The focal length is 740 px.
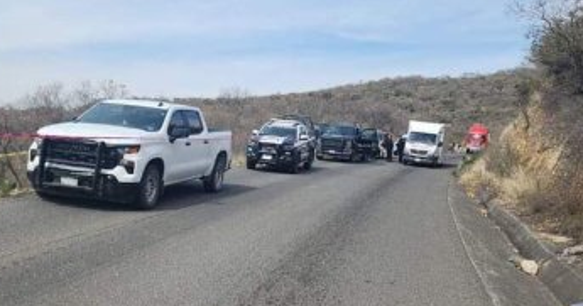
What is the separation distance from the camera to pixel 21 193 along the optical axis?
44.7 feet

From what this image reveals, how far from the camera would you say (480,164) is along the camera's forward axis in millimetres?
30054

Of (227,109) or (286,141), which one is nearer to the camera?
(286,141)

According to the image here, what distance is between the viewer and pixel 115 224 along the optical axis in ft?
36.5

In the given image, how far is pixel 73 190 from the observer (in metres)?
12.4

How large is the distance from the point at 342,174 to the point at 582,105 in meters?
12.0

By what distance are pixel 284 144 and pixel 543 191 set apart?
11561mm

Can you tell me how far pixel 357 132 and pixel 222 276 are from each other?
31361 mm

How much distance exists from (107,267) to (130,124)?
5741 millimetres

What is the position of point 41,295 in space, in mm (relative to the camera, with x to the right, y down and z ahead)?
(-2310, 1309, 6869)

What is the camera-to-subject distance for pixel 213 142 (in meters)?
16.2

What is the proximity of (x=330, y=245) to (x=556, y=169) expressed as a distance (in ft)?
24.2

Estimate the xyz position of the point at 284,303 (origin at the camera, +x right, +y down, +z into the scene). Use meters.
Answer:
(-0.07, 1.49, 7.38)

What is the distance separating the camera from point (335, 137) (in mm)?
37742

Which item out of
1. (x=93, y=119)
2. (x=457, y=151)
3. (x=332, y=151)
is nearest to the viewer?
(x=93, y=119)

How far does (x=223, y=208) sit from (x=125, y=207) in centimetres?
189

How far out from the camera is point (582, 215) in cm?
1216

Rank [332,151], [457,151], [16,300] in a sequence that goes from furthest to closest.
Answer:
[457,151] > [332,151] > [16,300]

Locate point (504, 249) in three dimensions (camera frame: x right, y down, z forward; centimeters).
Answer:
(363, 164, 1264)

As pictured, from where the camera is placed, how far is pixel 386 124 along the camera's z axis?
6956cm

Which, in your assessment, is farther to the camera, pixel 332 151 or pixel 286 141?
pixel 332 151

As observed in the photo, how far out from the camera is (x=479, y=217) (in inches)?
681

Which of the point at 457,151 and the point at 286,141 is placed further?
the point at 457,151
